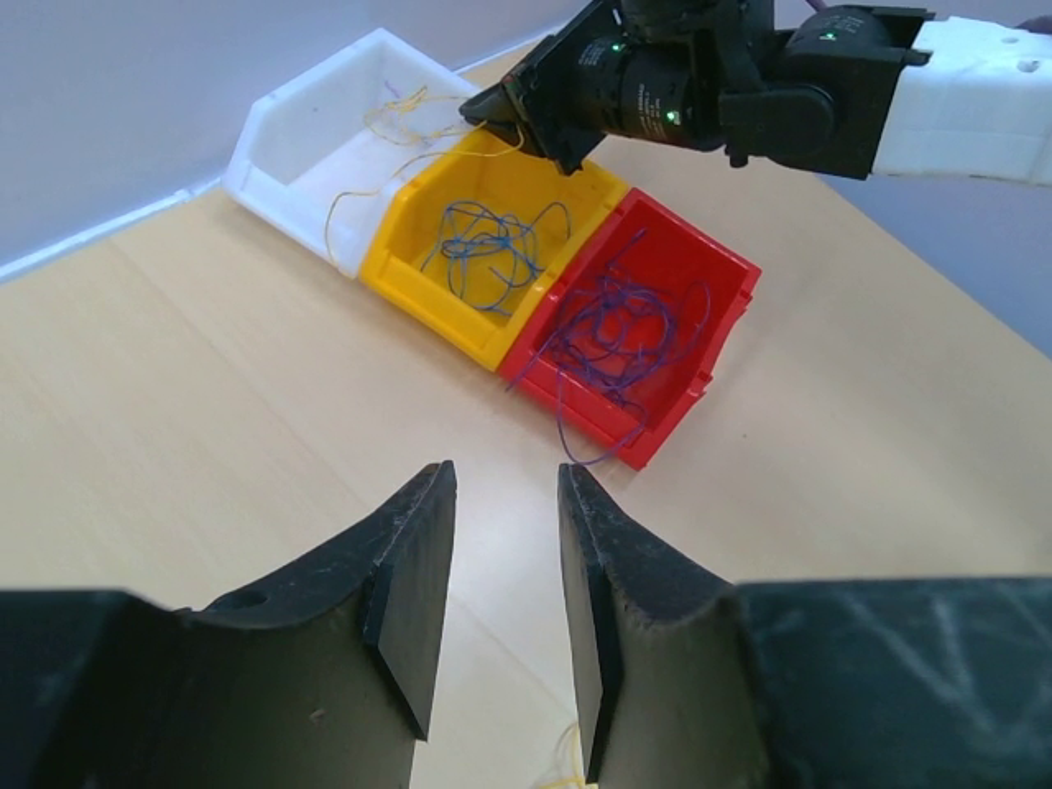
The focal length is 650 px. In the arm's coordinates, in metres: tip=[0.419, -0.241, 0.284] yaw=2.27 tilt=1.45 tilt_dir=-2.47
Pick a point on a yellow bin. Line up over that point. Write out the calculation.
Yellow bin: pixel (513, 181)
Where the gripper would land: (419, 668)
Offset right in the image ~ 0.042 m
Offset up in the image ~ 0.364 m
Image right, in the arm's axes = (cos(yaw), sin(yaw)) = (cos(2.27), sin(2.27)) = (-0.644, 0.765)
Image up, in the arm's axes = (-sin(yaw), cos(yaw)) = (-0.765, -0.644)
Move = offset right * image right + offset up * image up = 0.042 * (-0.644, 0.765) + 0.364 * (-0.765, -0.644) = (-0.306, -0.202) m
New position = tip + move = (0.419, -0.241) + (-0.306, -0.202) = (0.113, -0.443) m
Length of the move = sqrt((-0.306)**2 + (-0.202)**2) = 0.367 m
Lined up to begin with (within 0.02 m)? 0.367 >= 0.02, so no
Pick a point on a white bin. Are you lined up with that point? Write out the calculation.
White bin: pixel (308, 148)
Where the gripper would land: (419, 668)
Offset right in the image ~ -0.121 m
Offset up in the image ~ 0.371 m
Image right, in the arm's axes = (cos(yaw), sin(yaw)) = (cos(2.27), sin(2.27)) = (-0.644, 0.765)
Image up, in the arm's axes = (-sin(yaw), cos(yaw)) = (-0.765, -0.644)
Move = offset right * image right + offset up * image up = -0.121 * (-0.644, 0.765) + 0.371 * (-0.765, -0.644) = (-0.206, -0.331) m
New position = tip + move = (0.419, -0.241) + (-0.206, -0.331) = (0.213, -0.572) m
Length of the move = sqrt((-0.206)**2 + (-0.331)**2) = 0.390 m
Lined up (within 0.02 m)? 0.390 >= 0.02, so no
